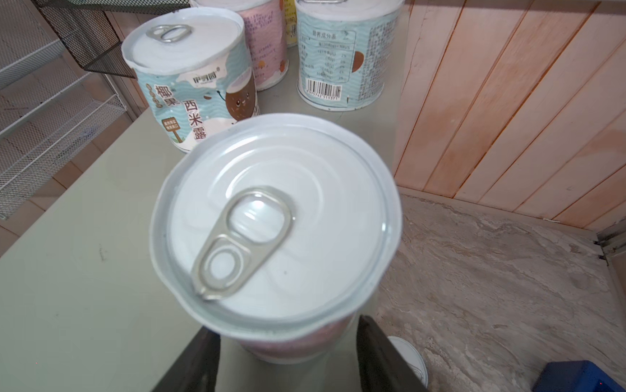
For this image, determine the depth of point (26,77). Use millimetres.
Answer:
~436 millimetres
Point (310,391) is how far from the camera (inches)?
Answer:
~3.8 inches
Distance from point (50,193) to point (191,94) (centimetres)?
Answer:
~71.7 centimetres
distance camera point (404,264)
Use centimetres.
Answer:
~49.9 centimetres
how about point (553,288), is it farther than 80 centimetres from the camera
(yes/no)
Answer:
No
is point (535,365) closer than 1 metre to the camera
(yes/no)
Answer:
Yes
